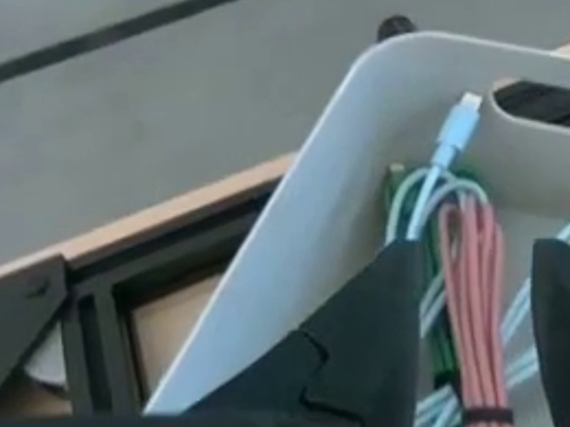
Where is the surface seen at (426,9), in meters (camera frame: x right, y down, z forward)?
(0.347, -0.502, 1.690)

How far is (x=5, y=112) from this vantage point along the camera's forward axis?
71.73 inches

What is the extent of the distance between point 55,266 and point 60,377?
4.3 cm

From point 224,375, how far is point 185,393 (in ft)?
0.044

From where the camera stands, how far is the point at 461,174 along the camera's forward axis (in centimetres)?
25.6

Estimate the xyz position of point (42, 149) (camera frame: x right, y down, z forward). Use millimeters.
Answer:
(-533, -148, 1710)

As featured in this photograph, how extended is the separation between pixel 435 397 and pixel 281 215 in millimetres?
68

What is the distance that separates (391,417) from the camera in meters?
0.074

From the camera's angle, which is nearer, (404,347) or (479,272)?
(404,347)

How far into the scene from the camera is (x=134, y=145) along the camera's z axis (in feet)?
5.417

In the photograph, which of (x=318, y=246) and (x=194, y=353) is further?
(x=318, y=246)

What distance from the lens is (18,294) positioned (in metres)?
0.286

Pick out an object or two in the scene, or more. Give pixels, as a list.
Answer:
- pink cable (474, 303)

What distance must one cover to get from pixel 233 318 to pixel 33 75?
183.6 cm

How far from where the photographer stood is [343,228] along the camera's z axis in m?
0.233

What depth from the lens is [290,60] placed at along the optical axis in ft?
5.564

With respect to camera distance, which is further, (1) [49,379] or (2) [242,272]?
(1) [49,379]

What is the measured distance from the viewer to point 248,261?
0.650 ft
